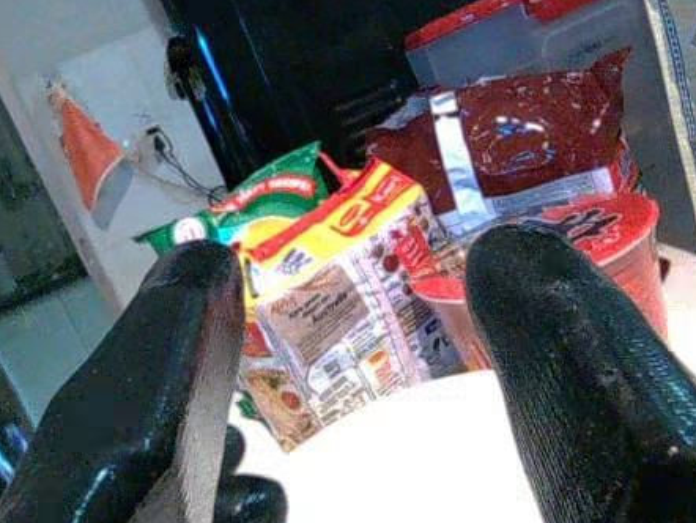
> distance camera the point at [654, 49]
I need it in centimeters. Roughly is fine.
41 cm
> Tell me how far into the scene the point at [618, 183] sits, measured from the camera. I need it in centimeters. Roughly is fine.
39 cm
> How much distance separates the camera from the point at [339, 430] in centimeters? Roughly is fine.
29 cm
